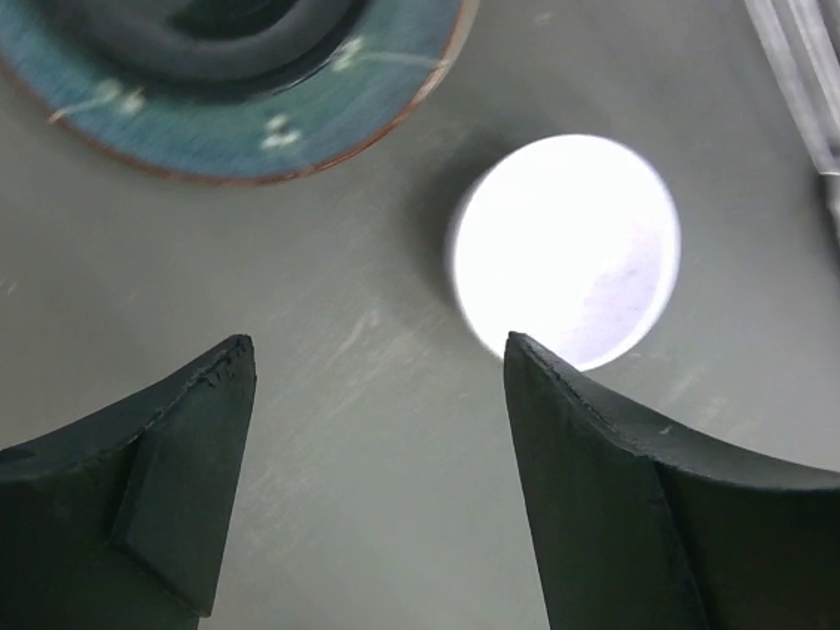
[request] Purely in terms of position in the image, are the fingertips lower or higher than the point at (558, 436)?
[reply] higher
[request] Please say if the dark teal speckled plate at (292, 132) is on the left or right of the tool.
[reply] left
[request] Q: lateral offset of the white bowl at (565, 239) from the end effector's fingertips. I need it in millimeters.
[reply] right: 101 mm
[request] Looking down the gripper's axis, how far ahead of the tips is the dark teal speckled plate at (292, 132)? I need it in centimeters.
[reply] approximately 12.9 cm
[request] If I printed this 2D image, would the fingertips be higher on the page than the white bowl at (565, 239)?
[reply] no
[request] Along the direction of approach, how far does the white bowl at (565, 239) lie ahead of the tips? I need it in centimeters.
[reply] approximately 13.5 cm
